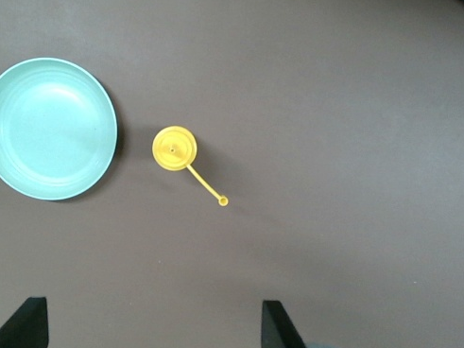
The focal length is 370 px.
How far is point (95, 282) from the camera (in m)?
0.563
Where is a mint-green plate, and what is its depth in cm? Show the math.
Position in the image: (48, 120)
Edge pixels: (0, 177), (96, 80)
Apparent size = sqrt((96 - 0)**2 + (177 - 80)**2) = 136 px
Physical size ~ 19.8 cm
Distance from the camera = focal length * physical size / apparent size = 370 * 19.8 / 136 = 53.9 cm
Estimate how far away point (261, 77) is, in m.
0.511
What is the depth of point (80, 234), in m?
0.555
